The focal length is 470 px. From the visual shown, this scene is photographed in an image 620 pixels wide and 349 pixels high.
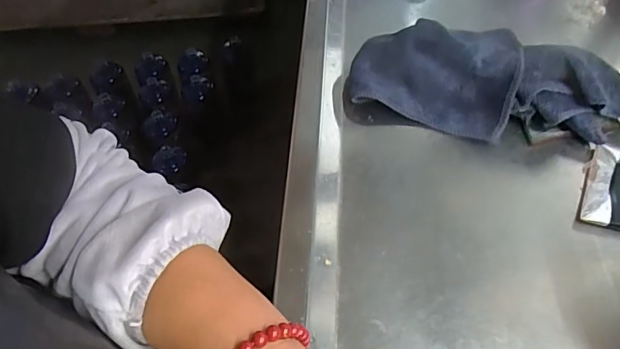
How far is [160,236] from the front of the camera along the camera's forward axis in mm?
264

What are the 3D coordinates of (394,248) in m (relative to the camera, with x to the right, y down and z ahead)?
(0.063, 0.055, 0.357)

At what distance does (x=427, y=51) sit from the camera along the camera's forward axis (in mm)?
426

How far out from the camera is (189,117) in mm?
1066

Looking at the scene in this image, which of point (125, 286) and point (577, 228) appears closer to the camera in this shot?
point (125, 286)

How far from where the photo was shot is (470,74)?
424mm

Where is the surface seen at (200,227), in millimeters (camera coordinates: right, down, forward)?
(-69, 33, 295)

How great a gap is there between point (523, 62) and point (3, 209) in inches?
15.65

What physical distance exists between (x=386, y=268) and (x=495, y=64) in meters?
0.212

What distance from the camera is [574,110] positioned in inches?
15.88

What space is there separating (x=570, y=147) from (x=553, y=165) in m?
0.028

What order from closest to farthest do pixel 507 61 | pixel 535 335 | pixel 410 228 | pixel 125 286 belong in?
pixel 125 286
pixel 535 335
pixel 410 228
pixel 507 61

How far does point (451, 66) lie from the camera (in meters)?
0.426

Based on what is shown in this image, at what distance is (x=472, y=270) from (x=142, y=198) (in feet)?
0.779

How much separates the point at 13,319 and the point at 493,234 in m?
0.317

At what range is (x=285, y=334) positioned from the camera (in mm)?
240

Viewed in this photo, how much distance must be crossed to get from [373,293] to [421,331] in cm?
3.9

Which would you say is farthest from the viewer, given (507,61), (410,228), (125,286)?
(507,61)

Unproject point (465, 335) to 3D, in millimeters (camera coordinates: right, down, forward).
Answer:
(103, 107, 318)

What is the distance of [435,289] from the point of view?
1.108ft

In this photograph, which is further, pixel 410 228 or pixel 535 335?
pixel 410 228

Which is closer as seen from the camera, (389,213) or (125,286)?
(125,286)

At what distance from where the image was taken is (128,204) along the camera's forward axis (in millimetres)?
279
